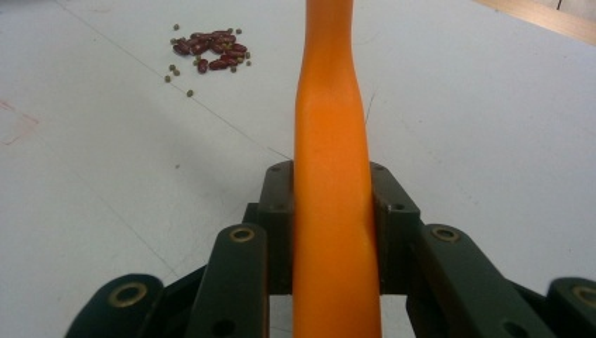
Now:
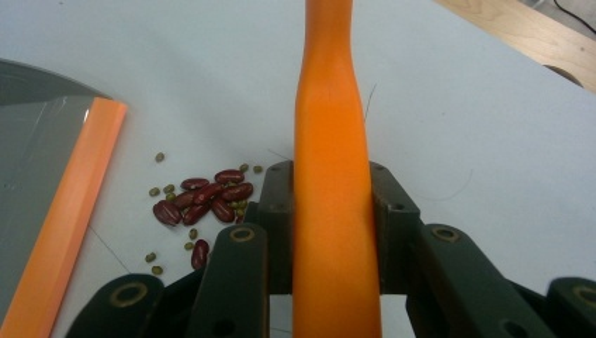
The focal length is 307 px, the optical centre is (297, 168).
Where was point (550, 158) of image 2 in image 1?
[433, 26]
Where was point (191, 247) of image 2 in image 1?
[197, 65]
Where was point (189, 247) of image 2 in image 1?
[196, 64]
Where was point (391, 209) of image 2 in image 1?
on the gripper
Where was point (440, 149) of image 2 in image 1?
[358, 23]
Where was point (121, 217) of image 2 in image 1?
[153, 54]
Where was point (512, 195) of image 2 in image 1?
[405, 42]
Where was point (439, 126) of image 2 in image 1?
[358, 13]
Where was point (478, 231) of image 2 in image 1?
[381, 58]
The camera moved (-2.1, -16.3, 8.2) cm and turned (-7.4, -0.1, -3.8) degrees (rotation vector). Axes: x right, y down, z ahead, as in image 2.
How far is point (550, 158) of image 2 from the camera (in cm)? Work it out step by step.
Same point in image 1: (433, 26)
Lens distortion: small
Corrected for the turn = (433, 26) rotated by (7.4, 0.1, 3.8) degrees = (454, -15)
Parallax in y = -15 - 158 = -173 px
Pixels from centre = -15 - 168 = -183 px
Depth = (focal length * move down - pixels from centre * move ahead) / parallax = (307 * (-16.3) - (-183) * 8.2) / (-173) = (-5004.1 - (-1500.6)) / (-173) = -3503.5 / (-173) = 20.3 cm
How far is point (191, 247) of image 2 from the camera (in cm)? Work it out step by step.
Same point in image 1: (197, 65)
Lens distortion: small
Corrected for the turn = (197, 65) rotated by (7.4, 0.1, 3.8) degrees = (201, 12)
Parallax in y = 12 - 247 = -235 px
Pixels from centre = 12 - 168 = -156 px
Depth = (focal length * move down - pixels from centre * move ahead) / parallax = (307 * (-16.3) - (-156) * 8.2) / (-235) = (-5004.1 - (-1279.2)) / (-235) = -3724.9 / (-235) = 15.9 cm
